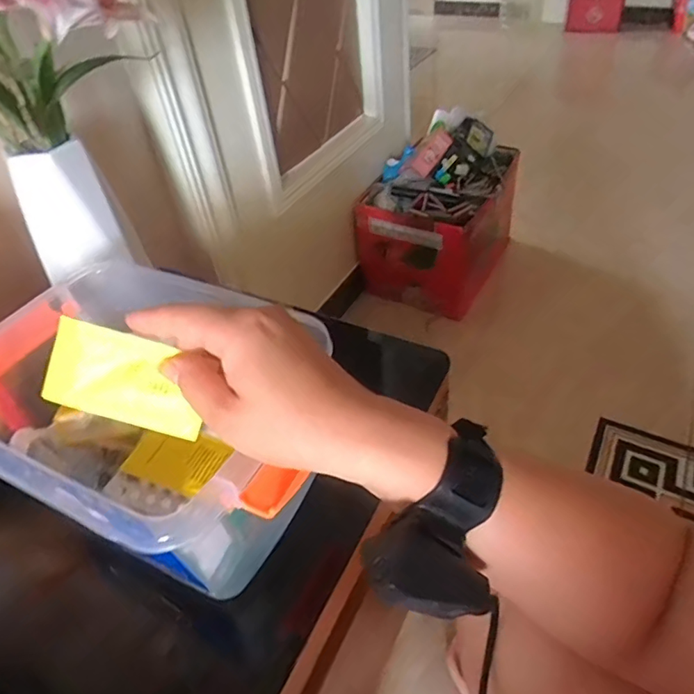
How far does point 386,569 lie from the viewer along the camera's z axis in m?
0.253

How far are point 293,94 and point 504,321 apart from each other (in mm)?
708

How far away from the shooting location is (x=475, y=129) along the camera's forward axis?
1319 millimetres

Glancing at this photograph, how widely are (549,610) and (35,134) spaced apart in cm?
55.6

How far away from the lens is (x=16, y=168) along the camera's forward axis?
49.8 centimetres

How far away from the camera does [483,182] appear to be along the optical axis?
120.5 centimetres

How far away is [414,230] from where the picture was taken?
3.806ft

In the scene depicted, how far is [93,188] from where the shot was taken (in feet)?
1.747

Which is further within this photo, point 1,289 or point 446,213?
point 446,213

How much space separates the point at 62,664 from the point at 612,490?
0.594 metres

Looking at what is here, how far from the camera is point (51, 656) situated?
586 millimetres

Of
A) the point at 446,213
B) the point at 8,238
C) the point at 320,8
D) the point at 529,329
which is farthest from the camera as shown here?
the point at 529,329

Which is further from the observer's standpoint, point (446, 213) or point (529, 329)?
point (529, 329)

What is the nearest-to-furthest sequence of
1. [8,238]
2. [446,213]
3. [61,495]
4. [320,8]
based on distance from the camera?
1. [61,495]
2. [8,238]
3. [320,8]
4. [446,213]

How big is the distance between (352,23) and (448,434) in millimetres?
1070

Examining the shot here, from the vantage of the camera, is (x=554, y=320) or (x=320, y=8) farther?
(x=554, y=320)

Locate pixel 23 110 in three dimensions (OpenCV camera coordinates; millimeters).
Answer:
(-282, -207, 460)

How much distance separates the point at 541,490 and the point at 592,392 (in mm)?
1069

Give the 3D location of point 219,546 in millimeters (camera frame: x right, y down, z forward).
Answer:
(-92, 145, 391)

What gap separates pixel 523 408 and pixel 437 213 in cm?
56.9

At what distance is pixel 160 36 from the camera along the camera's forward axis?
644 mm

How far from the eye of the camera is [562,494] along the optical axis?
0.302 metres

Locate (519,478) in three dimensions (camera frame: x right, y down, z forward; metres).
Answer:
(0.097, 0.074, 0.300)
